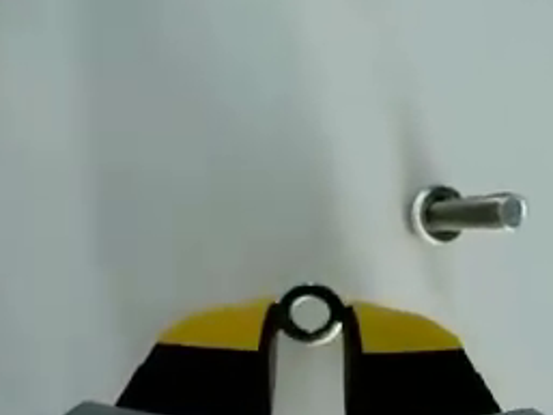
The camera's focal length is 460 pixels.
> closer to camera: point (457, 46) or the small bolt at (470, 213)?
the small bolt at (470, 213)
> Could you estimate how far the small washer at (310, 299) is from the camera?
13.4 cm
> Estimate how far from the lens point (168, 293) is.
15.7 cm
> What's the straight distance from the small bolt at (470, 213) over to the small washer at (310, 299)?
5.2 cm
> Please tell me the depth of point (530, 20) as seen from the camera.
15.9 cm
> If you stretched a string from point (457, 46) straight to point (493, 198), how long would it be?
8.3 cm
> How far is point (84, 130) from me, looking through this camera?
15.8 cm
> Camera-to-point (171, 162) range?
15.8 cm
